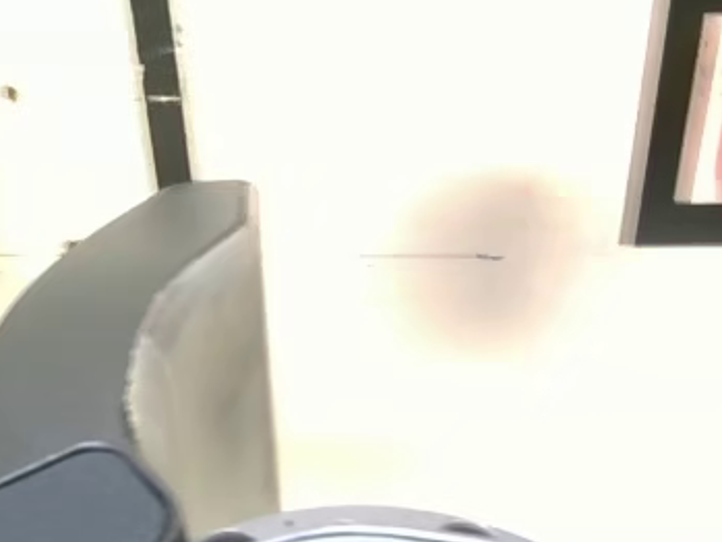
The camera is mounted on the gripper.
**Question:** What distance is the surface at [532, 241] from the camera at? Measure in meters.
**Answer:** 0.335

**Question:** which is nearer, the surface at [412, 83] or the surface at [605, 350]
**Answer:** surface at [412, 83]

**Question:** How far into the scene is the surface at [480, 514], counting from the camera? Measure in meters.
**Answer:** 0.402

